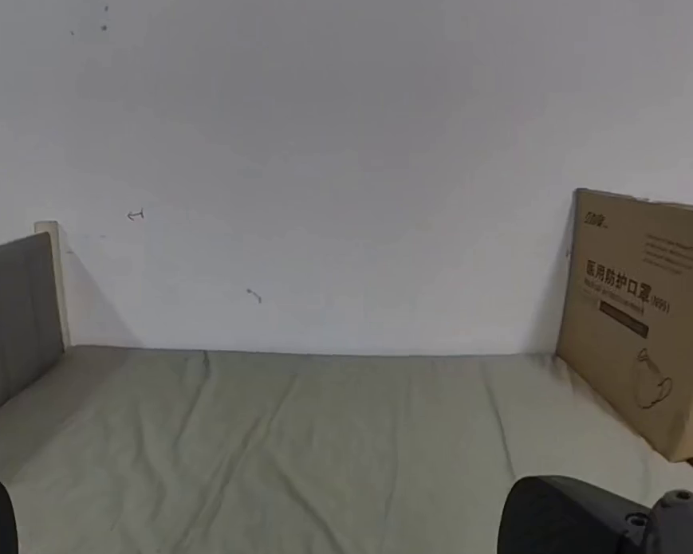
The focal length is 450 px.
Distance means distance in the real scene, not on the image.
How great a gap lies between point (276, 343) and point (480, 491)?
2.359 ft

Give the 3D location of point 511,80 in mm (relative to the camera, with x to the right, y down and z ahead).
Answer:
(473, -529, 1143)

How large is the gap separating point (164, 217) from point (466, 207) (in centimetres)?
82.1

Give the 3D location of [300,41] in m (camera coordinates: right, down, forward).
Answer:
(-0.099, -0.606, 1.068)

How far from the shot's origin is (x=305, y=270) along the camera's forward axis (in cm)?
121.3

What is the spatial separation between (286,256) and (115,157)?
545 mm

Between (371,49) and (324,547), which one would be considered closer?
(324,547)

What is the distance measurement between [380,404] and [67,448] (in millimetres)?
665

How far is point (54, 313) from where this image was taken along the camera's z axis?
42.45 inches

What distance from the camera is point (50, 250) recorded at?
107.4 centimetres

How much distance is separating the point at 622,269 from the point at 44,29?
1683 millimetres

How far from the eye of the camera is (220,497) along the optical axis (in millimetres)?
651

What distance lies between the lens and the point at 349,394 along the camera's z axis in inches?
40.94

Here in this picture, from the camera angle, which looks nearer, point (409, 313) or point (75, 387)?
point (75, 387)

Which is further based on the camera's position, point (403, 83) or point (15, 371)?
point (403, 83)

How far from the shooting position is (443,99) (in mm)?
1140

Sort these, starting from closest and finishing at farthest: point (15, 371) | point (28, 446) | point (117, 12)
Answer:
point (28, 446)
point (15, 371)
point (117, 12)

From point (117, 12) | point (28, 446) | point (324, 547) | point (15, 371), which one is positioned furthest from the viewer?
point (117, 12)

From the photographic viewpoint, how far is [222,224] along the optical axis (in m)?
1.163

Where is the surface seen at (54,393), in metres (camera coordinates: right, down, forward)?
(-0.680, 0.285, 0.897)

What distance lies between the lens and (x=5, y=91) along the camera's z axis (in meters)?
0.994

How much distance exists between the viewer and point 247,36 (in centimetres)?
105.0

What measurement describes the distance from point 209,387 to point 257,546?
1.682 ft
